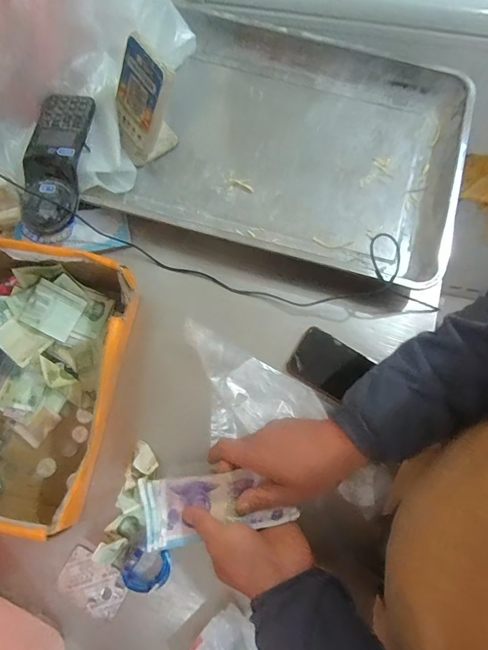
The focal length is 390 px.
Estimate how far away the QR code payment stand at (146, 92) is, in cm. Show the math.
Opposite edges: (134, 33), (142, 165)
Actual size: about 19.8 cm
Apparent size = sqrt((142 - 134)^2 + (165 - 33)^2) = 132 px
Depth = focal length * actual size / apparent size = 390 * 19.8 / 132 = 58.5 cm
